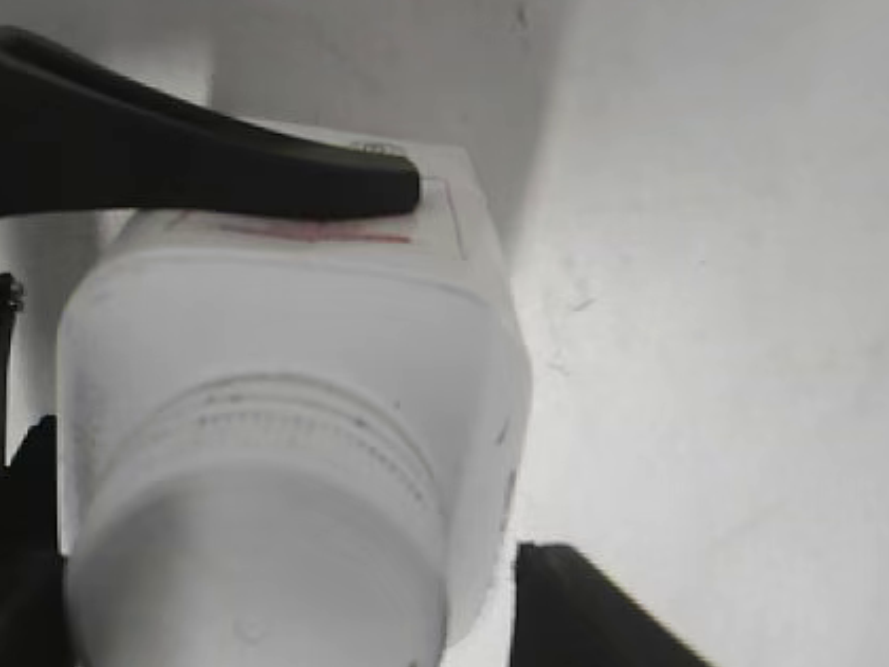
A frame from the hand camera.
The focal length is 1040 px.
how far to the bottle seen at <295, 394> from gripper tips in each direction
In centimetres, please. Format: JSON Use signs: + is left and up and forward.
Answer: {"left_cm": 0.0, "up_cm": 2.9, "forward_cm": 0.1}
